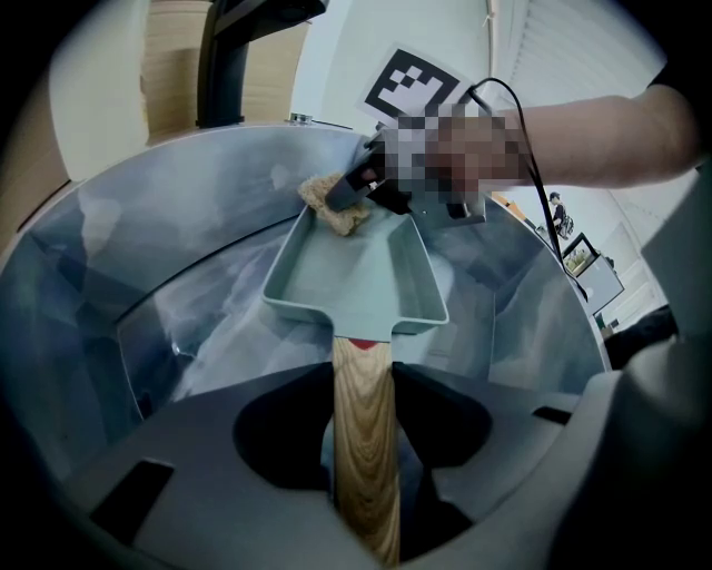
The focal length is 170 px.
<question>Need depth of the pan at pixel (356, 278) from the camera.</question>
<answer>About 19.4 cm.</answer>
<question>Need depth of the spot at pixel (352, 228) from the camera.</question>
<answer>About 23.8 cm.</answer>
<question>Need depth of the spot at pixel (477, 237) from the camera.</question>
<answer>About 22.2 cm.</answer>
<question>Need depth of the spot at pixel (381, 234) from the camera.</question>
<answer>About 26.3 cm.</answer>
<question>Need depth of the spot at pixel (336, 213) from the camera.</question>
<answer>About 21.8 cm.</answer>
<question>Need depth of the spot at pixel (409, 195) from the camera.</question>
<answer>About 15.7 cm.</answer>
